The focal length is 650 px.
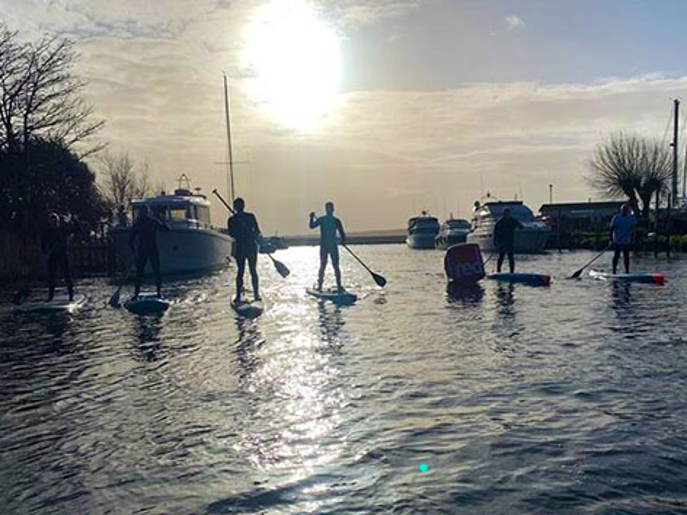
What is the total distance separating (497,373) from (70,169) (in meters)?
37.9

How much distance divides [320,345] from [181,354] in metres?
1.91

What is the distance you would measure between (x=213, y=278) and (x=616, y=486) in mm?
22807

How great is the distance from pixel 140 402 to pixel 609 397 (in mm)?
4415

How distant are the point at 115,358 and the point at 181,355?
875 mm

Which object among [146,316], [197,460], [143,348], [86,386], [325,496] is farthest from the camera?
[146,316]

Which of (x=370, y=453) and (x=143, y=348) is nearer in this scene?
(x=370, y=453)

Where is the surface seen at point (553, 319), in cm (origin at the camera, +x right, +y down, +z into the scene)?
(354, 104, 1088)

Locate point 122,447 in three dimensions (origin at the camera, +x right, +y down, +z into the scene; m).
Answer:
(-1.69, 1.45, 5.00)

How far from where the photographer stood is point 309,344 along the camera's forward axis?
9312 mm

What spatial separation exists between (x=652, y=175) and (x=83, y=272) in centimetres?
4550

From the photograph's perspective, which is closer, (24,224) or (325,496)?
(325,496)

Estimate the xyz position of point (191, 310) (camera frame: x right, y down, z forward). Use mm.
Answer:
(-3340, 1169, 14328)

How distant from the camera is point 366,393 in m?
6.33

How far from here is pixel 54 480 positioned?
4.37 m

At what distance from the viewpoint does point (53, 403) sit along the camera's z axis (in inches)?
253

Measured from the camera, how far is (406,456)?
4.58m

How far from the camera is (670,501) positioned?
3713 mm

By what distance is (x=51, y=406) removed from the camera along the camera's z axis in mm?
6316

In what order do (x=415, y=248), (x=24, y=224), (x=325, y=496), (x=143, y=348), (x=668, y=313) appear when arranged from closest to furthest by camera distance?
(x=325, y=496) < (x=143, y=348) < (x=668, y=313) < (x=24, y=224) < (x=415, y=248)

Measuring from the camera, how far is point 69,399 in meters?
6.57

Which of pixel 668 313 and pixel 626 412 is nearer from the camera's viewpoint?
pixel 626 412

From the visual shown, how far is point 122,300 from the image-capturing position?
17.1 metres
